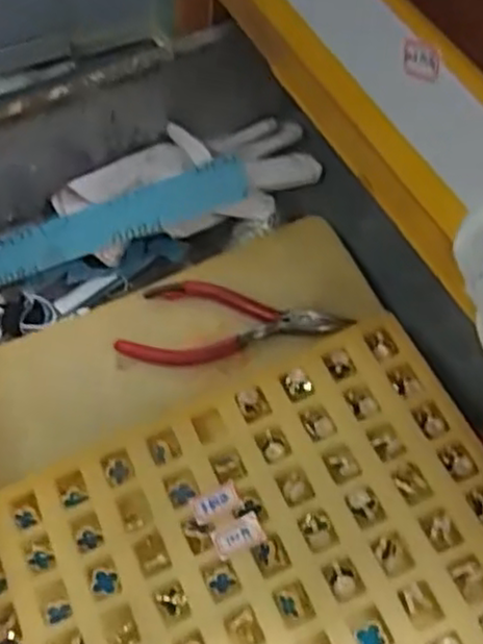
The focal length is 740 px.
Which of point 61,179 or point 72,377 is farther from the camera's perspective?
point 61,179

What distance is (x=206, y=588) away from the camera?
0.337 meters

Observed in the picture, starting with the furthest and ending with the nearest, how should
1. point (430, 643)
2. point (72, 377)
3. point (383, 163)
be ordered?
point (72, 377) > point (383, 163) > point (430, 643)

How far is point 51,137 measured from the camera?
0.478 meters

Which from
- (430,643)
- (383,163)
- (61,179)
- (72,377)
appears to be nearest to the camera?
(430,643)

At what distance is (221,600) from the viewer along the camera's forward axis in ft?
1.093

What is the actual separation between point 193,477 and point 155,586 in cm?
5.6

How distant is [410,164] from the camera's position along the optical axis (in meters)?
0.324

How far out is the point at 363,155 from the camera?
1.182ft

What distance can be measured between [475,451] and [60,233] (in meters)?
0.285

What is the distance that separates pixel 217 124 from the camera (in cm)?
53.4

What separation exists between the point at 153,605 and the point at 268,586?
0.054 metres

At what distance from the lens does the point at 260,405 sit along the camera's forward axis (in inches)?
15.09

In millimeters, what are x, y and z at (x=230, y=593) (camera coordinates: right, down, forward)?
(-5, 125, 334)

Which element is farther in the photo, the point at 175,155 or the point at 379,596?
the point at 175,155

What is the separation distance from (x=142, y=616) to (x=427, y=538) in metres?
0.137

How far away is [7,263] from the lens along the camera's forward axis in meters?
0.490

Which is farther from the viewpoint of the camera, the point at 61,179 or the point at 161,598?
the point at 61,179

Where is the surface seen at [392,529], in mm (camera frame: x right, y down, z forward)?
(71, 97, 337)

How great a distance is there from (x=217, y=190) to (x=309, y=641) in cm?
25.9

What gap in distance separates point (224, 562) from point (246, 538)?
0.015m

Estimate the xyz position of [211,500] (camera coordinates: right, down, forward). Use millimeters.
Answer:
(-14, 87, 355)

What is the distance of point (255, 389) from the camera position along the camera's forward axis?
38.7 centimetres
